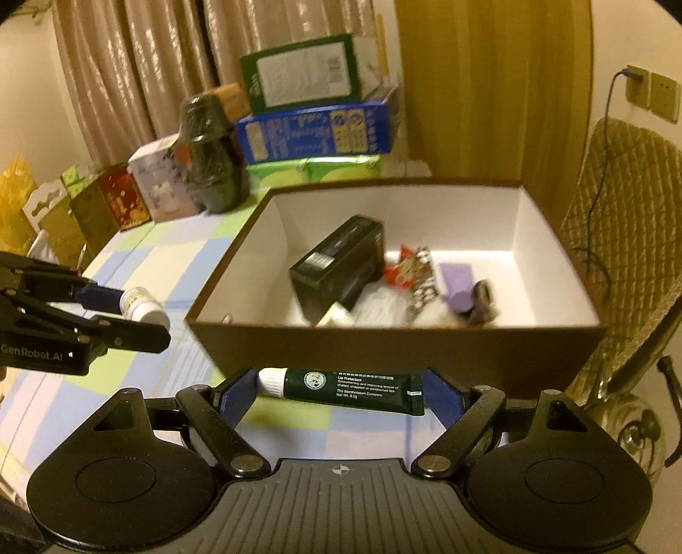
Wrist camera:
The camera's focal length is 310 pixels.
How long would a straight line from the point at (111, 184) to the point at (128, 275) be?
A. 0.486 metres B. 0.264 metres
B. 0.264 metres
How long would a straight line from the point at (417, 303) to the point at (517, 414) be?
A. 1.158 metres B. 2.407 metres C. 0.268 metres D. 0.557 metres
C. 0.268 metres
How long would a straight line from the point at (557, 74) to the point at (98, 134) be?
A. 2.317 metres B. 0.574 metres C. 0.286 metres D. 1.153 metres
A. 2.317 metres
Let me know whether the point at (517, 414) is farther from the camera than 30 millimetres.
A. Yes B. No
A. Yes
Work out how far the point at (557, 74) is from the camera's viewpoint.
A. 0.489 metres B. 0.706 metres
A. 0.489 metres
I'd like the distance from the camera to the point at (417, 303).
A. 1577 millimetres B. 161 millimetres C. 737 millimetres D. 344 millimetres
D. 344 millimetres
